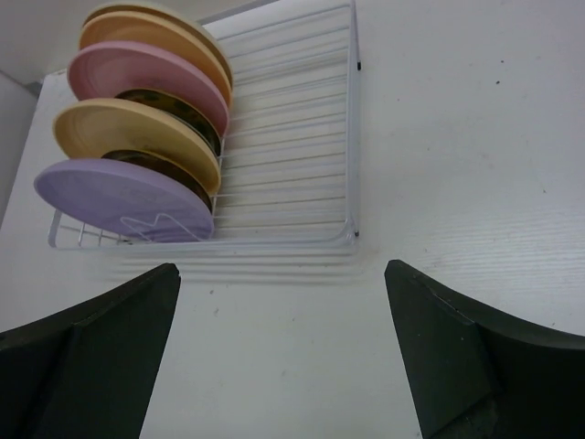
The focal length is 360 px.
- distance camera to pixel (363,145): 17.7 in.
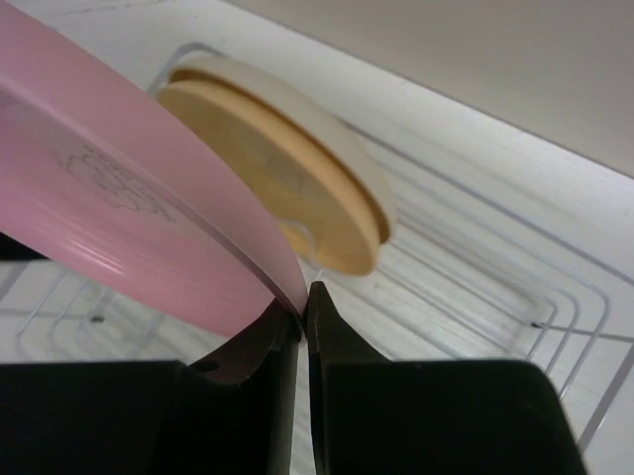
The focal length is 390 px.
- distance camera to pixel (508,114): 15.3 in.
